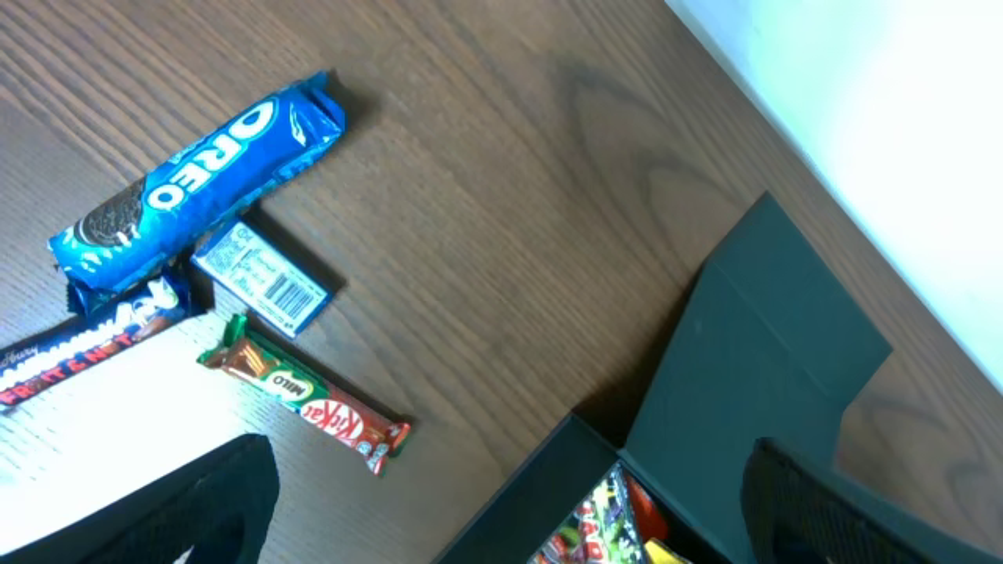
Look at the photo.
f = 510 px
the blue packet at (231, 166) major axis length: 17 centimetres
